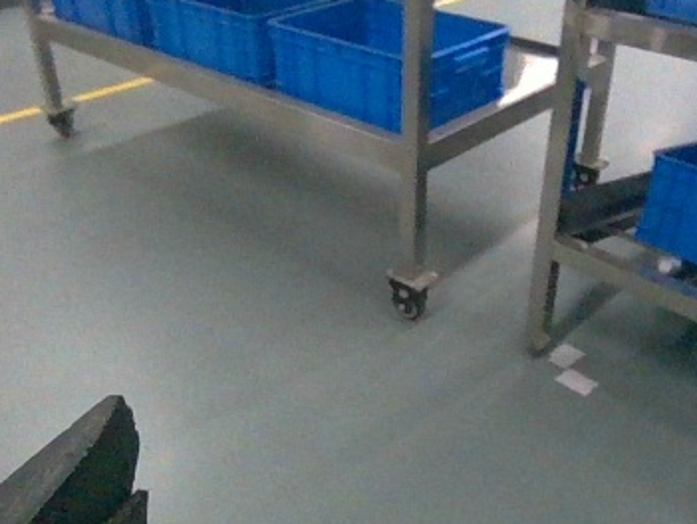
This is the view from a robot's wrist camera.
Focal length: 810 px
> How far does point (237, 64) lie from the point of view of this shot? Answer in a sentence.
Its depth is about 1.83 m.
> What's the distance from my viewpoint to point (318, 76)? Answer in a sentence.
Its depth is about 1.66 m.
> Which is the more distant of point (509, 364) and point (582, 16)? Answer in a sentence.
I think point (509, 364).
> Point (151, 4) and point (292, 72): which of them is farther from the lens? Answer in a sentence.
Point (151, 4) is the more distant one.
